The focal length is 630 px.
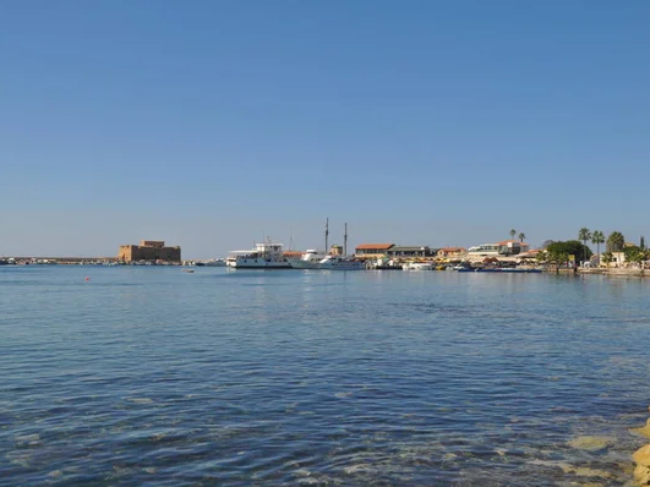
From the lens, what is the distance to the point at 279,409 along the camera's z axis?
1791 centimetres

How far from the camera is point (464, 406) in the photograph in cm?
1855

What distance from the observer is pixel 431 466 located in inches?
518

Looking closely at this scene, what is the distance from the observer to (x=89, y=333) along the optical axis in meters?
35.6

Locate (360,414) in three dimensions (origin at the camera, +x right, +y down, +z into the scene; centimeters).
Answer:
(99, 477, 1749)

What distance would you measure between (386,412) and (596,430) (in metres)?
5.46

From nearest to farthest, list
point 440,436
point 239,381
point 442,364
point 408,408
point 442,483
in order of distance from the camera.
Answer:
point 442,483 → point 440,436 → point 408,408 → point 239,381 → point 442,364

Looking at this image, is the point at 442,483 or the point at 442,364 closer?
the point at 442,483

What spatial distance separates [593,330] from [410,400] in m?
25.4

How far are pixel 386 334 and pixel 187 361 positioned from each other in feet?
46.5

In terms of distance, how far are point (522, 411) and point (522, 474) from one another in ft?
18.3

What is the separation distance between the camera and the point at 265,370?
24131 mm

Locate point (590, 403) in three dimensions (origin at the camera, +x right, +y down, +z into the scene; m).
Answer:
(8.17, 4.92, 19.44)

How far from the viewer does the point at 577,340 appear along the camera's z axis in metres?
34.9

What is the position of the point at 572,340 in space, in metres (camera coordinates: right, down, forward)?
(13.65, 5.39, 34.85)

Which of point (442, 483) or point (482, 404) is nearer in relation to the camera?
point (442, 483)

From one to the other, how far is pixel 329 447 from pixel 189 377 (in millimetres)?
9474

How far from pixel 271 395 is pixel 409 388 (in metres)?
4.70

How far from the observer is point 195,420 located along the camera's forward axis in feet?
54.2

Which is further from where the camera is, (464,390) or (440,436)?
(464,390)

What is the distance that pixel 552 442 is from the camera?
594 inches

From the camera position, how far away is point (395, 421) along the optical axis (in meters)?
16.8

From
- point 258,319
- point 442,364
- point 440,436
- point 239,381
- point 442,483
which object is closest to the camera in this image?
point 442,483
